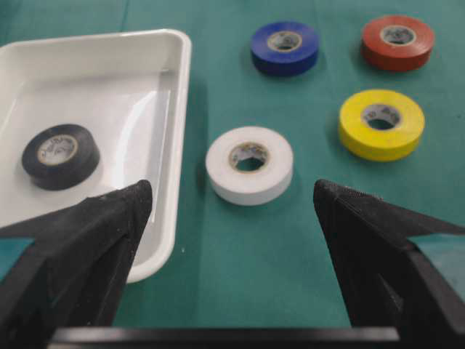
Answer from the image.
the black tape roll at [62, 155] width, estimated - 0.064 meters
required jaw opening for the white tape roll at [240, 185] - 0.074 meters
